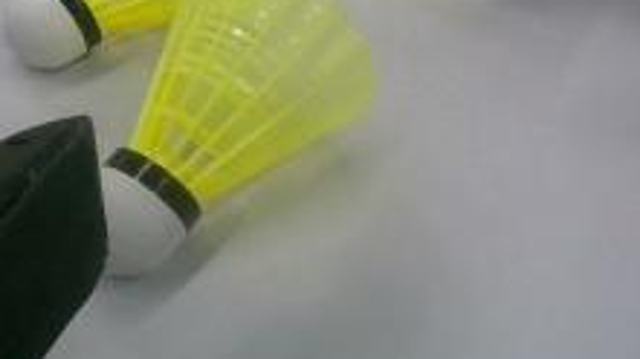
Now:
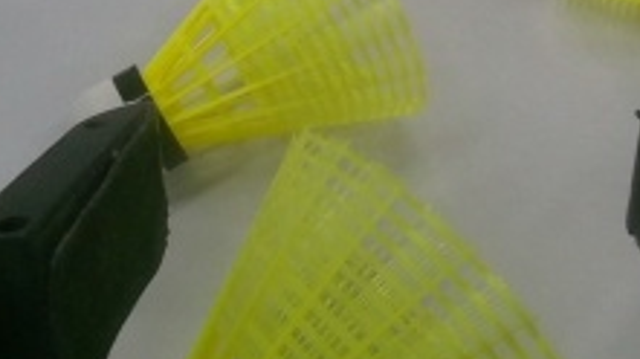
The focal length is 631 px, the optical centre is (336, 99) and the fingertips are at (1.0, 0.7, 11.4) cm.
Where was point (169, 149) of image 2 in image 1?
[90, 26]
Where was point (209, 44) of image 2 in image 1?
out of view
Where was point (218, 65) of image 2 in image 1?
out of view
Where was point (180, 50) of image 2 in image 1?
out of view
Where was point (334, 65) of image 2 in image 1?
out of view
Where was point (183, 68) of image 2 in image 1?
out of view
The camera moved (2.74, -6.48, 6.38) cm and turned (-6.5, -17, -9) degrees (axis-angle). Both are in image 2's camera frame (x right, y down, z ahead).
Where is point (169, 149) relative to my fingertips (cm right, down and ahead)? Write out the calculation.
Same point in image 1: (90, 26)
Lens distortion: small
Without the rotation = (90, 26) rotated by (6.5, 17, 9) degrees = (304, -63)
Shift in y = -63 - 149 = -212 px
Pixels from centre = -63 - 99 = -162 px
Depth = (focal length × move down - pixels from centre × move ahead) / shift = (631 × (-6.48) - (-162) × 6.38) / (-212) = (-4088.88 - (-1033.56)) / (-212) = -3055.32 / (-212) = 14.4 cm
Right of the camera = (x - centre x) × depth / focal length = (169 - 336) × 14.4 / 631 = -3.8 cm
Down from the camera = (y - centre y) × depth / focal length = (149 - 99) × 14.4 / 631 = 1.1 cm
From the fingertips = (right, down, depth) - fingertips = (-3.8, 1.1, 14.4) - (1.0, 0.7, 11.4) = (-4.8, 0.4, 3.0) cm
Would the fingertips close on that exact spot? no
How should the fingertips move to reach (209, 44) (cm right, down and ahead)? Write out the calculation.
Same point in image 1: out of view, so can't triangulate
Estimated depth ≈ 14.4 cm
Right of the camera = (x - centre x) × depth / focal length = (209 - 336) × 14.4 / 631 = -2.9 cm
Down from the camera = (y - centre y) × depth / focal length = (44 - 99) × 14.4 / 631 = -1.3 cm
From the fingertips = (right, down, depth) - fingertips = (-2.9, -1.3, 14.4) - (1.0, 0.7, 11.4) = (-3.9, -2.0, 3.0) cm
Would the fingertips close on that exact spot? no
